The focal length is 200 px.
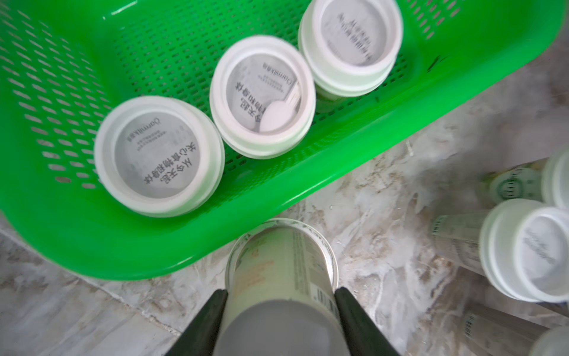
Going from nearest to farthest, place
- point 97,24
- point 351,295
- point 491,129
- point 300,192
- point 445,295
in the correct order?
point 351,295 → point 300,192 → point 97,24 → point 445,295 → point 491,129

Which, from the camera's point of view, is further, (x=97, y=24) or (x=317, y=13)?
(x=97, y=24)

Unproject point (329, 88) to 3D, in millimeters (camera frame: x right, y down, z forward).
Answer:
(34, -64, 141)

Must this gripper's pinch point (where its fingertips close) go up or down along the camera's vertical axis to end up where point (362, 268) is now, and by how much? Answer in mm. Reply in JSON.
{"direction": "down", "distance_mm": 30}

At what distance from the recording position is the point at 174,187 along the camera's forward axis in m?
0.122

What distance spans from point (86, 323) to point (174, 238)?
0.526ft

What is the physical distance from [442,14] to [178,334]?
1.258ft

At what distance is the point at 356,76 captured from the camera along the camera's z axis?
0.130m

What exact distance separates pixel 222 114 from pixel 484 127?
0.981 ft

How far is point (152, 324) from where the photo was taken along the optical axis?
0.600 ft

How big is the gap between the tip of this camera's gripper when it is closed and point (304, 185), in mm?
54

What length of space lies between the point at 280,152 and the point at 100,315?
8.41 inches

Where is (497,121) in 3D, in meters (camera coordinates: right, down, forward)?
(0.256, -0.071, 0.237)

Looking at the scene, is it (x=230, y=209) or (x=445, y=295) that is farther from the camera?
(x=445, y=295)

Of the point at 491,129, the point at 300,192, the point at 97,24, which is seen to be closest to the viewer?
the point at 300,192

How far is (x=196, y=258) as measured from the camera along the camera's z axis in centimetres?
10.4

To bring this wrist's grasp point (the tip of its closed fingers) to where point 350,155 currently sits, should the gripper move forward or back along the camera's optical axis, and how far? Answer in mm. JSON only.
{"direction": "forward", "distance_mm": 19}

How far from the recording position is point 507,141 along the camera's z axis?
0.236 m

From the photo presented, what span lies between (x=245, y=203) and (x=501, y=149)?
0.309 m

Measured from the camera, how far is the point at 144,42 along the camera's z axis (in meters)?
0.196

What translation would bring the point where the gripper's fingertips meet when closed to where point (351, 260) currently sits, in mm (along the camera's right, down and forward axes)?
(73, 22, 111)

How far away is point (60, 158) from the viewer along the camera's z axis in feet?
0.380

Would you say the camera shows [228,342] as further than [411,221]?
No

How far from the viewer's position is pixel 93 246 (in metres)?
0.103

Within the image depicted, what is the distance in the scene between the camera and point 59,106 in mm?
131

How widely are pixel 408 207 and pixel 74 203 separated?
0.902 feet

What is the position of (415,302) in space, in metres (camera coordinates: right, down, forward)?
(0.141, 0.115, 0.209)
